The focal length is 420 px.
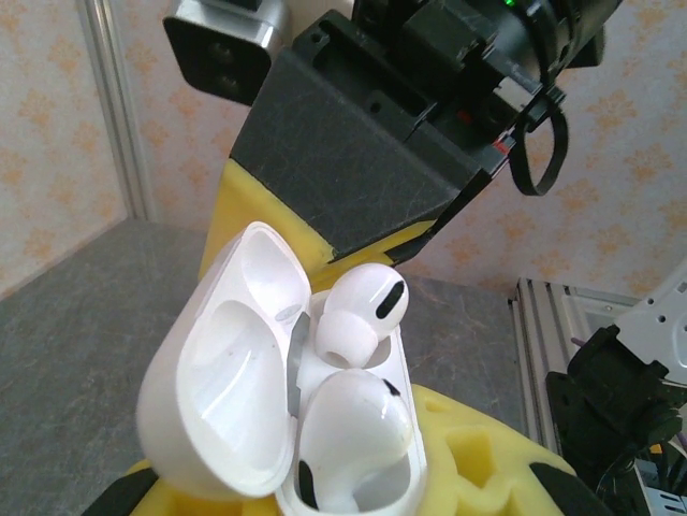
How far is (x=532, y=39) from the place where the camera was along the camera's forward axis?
0.139m

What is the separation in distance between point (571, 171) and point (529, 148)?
0.070 meters

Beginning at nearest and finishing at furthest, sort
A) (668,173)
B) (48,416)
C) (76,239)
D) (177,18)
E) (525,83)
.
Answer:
(525,83)
(177,18)
(48,416)
(668,173)
(76,239)

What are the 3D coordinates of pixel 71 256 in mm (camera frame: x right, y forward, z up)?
(-438, 687, 4)

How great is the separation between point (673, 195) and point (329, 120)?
2.244 ft

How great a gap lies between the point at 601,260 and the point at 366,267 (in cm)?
71.2

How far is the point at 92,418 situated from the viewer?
0.443 m

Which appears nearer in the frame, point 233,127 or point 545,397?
point 545,397

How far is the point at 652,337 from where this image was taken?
1.142 ft

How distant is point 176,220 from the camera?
33.15 inches

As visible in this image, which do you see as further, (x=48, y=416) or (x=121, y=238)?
(x=121, y=238)

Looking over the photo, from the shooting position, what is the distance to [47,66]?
0.607m

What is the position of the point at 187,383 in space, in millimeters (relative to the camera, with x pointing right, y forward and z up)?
(-17, 49, -14)

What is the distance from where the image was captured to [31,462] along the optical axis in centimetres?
40.0

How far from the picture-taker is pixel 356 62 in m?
0.120

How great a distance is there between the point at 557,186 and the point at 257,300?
65.7cm

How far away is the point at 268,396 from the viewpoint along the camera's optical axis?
0.194 feet
